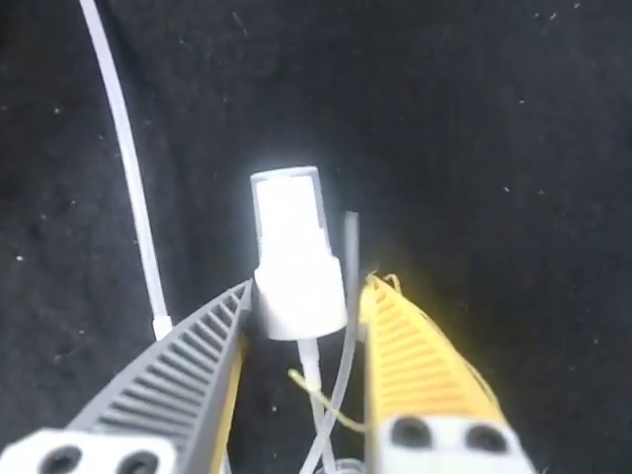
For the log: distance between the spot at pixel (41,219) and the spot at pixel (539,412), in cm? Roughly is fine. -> ~16 cm
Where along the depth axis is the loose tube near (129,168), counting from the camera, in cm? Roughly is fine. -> ~13 cm
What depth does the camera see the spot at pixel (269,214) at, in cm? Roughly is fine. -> ~11 cm
